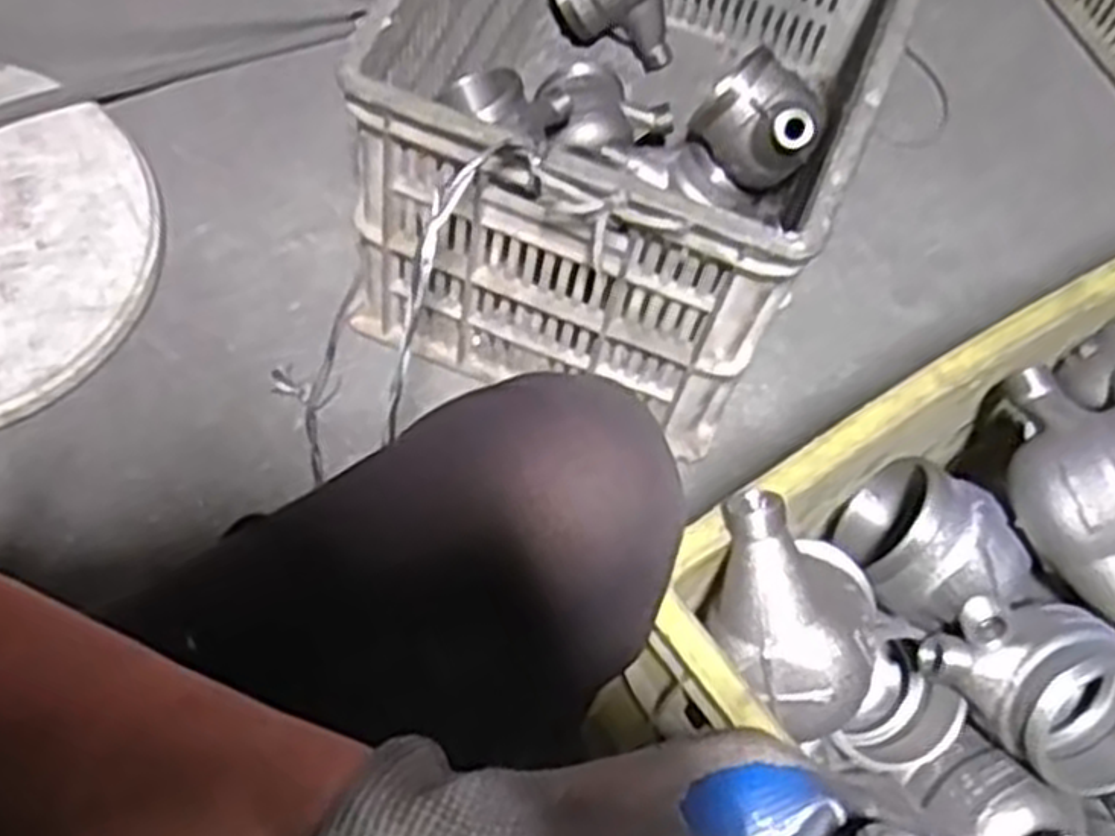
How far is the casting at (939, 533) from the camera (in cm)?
63.7
